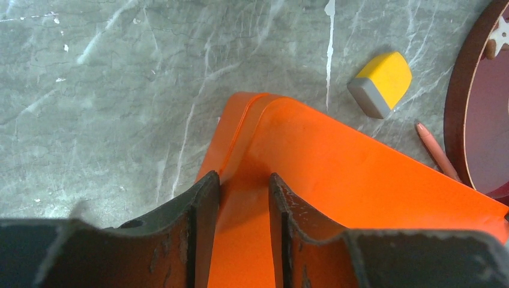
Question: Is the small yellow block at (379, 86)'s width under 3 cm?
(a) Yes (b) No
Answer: (b)

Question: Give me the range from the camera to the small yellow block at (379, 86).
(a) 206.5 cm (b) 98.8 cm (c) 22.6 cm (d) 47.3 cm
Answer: (c)

